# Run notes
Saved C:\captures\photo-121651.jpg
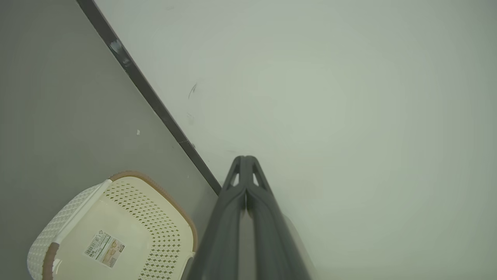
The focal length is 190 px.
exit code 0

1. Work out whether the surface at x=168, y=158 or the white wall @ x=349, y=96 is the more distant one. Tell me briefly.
The surface at x=168, y=158 is the farther one.
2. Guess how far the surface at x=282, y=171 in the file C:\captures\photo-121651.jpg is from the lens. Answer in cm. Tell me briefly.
It's 70.4 cm away.
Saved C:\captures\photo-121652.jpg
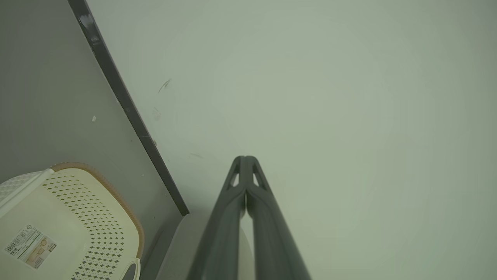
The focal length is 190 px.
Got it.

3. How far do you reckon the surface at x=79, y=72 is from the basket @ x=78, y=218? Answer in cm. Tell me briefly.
About 35.3 cm.
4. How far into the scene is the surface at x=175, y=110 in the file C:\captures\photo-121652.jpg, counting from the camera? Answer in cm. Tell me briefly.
Its depth is about 58.4 cm.
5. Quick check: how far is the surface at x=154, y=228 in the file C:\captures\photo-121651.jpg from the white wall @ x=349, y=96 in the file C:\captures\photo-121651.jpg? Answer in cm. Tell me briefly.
Approximately 61.3 cm.
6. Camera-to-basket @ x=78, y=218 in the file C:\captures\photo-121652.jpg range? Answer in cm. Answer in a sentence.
The basket @ x=78, y=218 in the file C:\captures\photo-121652.jpg sits about 40.5 cm away.
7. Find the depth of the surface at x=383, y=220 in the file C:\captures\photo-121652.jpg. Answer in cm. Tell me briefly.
It's about 69.7 cm away.
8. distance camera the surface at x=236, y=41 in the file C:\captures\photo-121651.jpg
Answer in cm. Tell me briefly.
I'd say 47.4 cm.
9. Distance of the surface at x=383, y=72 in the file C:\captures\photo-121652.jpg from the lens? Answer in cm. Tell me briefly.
44.3 cm or so.
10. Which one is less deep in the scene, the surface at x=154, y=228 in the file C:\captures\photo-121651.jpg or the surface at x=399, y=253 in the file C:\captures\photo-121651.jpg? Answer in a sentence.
The nearer one is the surface at x=154, y=228 in the file C:\captures\photo-121651.jpg.
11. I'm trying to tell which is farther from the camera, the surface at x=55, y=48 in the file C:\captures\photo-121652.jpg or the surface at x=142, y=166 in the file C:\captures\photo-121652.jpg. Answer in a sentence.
I'd go with the surface at x=142, y=166 in the file C:\captures\photo-121652.jpg.
